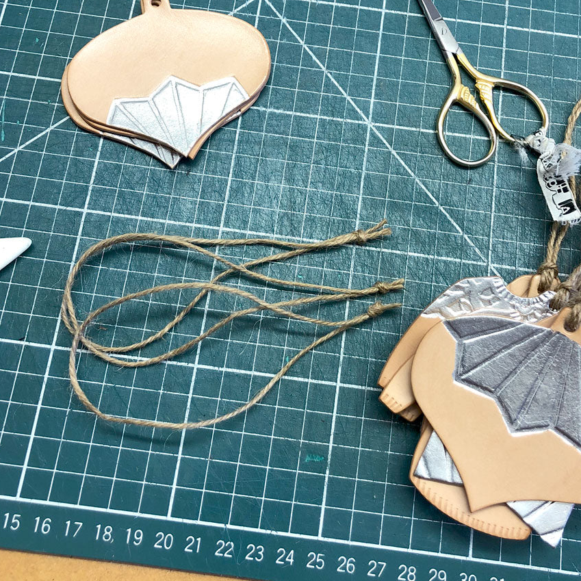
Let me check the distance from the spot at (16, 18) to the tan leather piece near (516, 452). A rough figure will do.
Close to 25 centimeters.
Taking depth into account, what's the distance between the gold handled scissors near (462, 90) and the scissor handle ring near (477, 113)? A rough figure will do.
About 1 centimeter.
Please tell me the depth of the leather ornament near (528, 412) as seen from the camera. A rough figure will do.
Depth: 32 centimeters.
